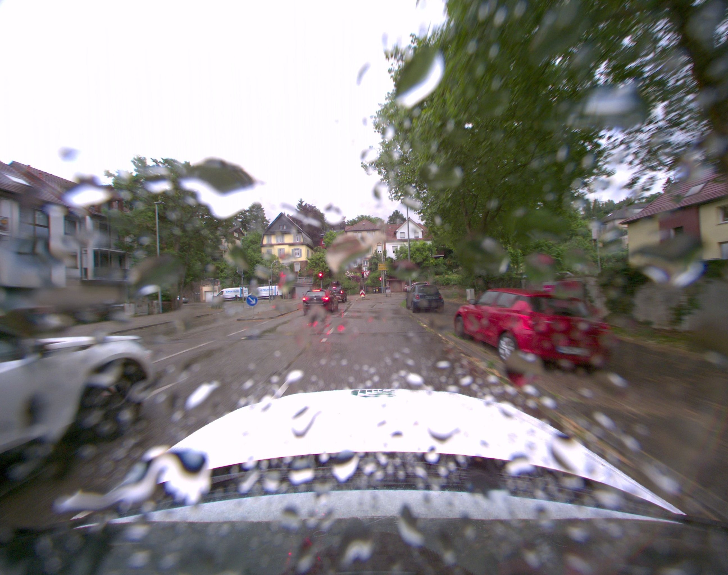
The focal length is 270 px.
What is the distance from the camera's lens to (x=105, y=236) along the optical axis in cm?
2589

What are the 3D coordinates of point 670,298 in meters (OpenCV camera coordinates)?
(9.50, 0.38, 8.59)

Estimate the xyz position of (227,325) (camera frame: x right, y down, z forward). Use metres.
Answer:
(-6.94, 1.93, 13.38)

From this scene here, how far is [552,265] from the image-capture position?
25.4 m

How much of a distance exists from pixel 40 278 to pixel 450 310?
2878 cm

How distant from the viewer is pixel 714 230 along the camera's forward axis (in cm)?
2302

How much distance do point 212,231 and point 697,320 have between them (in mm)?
33723

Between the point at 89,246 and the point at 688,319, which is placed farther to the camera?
the point at 89,246

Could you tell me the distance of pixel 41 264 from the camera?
65.0 feet

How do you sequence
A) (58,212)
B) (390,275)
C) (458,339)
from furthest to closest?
(390,275)
(58,212)
(458,339)

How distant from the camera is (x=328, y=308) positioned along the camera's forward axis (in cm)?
1603

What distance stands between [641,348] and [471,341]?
13.3 feet

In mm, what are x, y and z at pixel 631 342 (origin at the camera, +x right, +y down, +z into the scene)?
(6822, 1463, 7072)

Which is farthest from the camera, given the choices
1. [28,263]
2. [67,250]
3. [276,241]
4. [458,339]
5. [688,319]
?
[276,241]

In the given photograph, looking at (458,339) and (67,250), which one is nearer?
(458,339)

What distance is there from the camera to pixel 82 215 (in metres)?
23.1

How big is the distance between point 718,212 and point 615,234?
5413 cm

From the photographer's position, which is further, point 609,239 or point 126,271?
point 609,239

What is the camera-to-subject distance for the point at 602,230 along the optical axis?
74.0 metres

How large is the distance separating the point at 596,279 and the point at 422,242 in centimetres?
4268

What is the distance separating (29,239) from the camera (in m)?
19.1

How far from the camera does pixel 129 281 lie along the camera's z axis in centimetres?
2631

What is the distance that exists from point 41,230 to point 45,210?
1.55 metres
